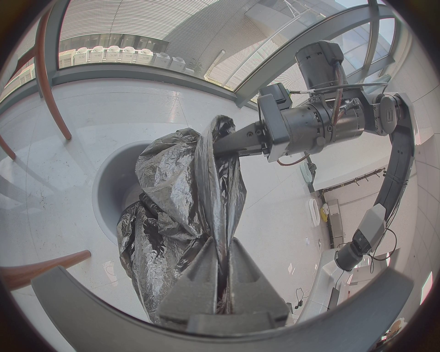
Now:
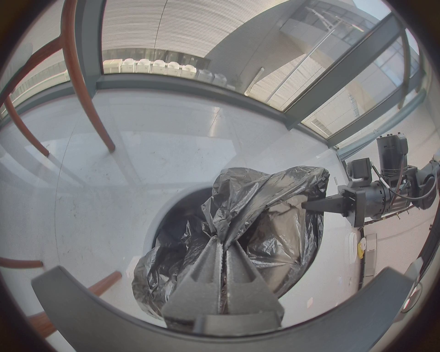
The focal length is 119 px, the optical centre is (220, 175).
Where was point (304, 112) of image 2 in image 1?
[254, 90]
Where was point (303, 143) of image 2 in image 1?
[254, 120]
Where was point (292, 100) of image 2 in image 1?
[241, 80]
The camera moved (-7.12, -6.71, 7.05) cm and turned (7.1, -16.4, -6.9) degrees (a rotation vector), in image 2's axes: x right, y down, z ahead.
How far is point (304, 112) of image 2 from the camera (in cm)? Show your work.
Same point in image 1: (254, 90)
Lens distortion: too large to triangulate
Depth ≈ 80.6 cm
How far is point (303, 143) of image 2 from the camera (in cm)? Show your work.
Same point in image 1: (254, 120)
Lens distortion: too large to triangulate
Depth ≈ 106.3 cm
